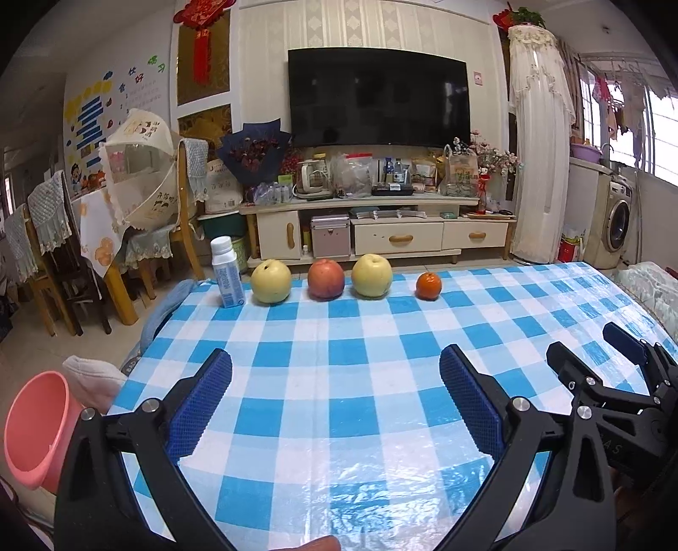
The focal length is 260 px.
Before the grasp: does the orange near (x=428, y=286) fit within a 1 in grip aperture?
No.

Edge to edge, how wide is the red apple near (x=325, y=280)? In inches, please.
Roughly 2.8 in.

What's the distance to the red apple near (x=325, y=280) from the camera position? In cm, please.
Roughly 47.5 cm from the viewpoint.

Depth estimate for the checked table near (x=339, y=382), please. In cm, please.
The checked table near (x=339, y=382) sits about 31.8 cm away.

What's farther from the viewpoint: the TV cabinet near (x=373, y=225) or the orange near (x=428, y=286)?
That's the TV cabinet.

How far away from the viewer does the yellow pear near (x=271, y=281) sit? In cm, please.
Roughly 46.8 cm from the viewpoint.

